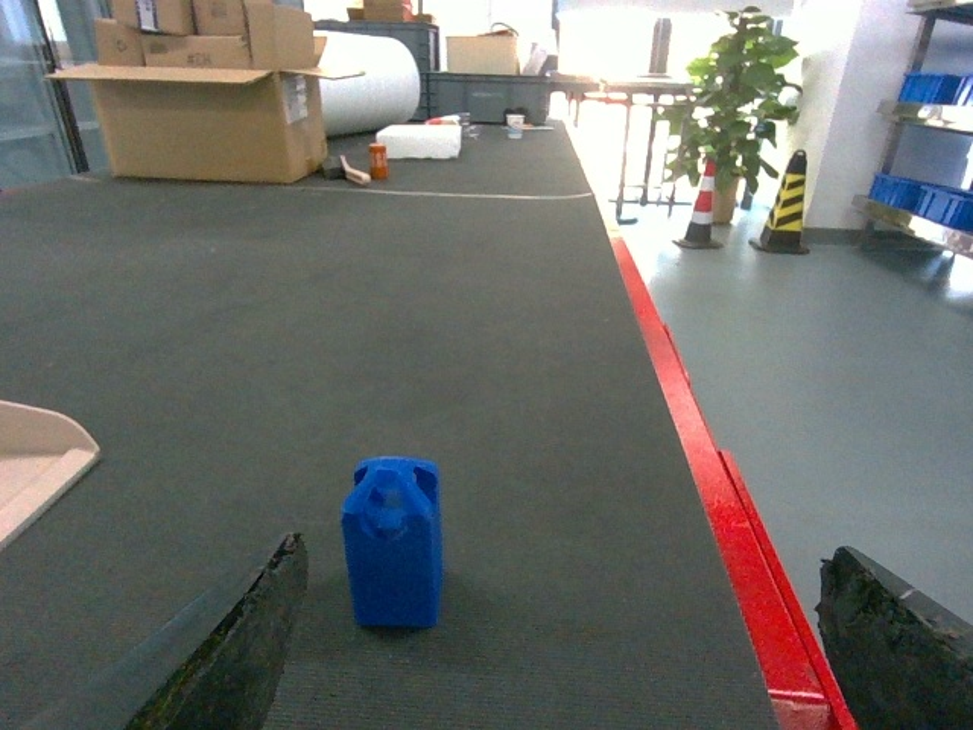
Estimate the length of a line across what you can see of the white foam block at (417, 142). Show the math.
Real size ~ 24.9 cm
Opposite edges: (379, 142), (461, 142)
Size in pixels = 461 - 379 = 82 px
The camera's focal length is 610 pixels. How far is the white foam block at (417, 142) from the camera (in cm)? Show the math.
Depth = focal length * real size / size in pixels = 610 * 24.9 / 82 = 185.2 cm
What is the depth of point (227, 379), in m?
0.574
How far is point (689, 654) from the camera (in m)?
0.309
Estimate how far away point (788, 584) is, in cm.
36.1
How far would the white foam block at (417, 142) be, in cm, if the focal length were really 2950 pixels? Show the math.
Depth = focal length * real size / size in pixels = 2950 * 24.9 / 82 = 895.8 cm
